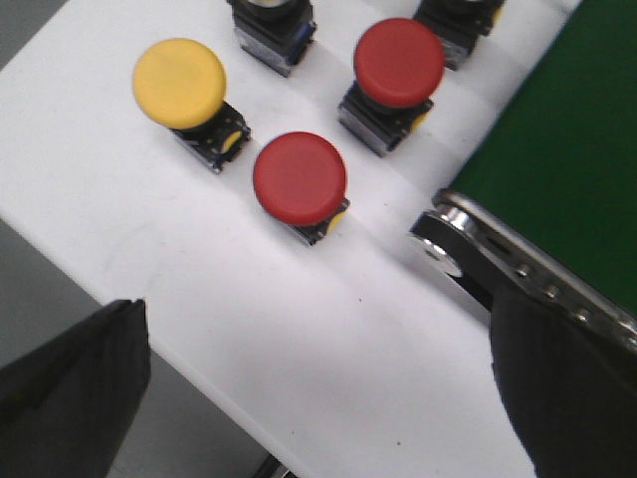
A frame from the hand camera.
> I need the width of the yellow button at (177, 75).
36 mm
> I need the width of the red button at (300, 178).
37 mm
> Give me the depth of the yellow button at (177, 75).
200 mm
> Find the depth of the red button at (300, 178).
196 mm
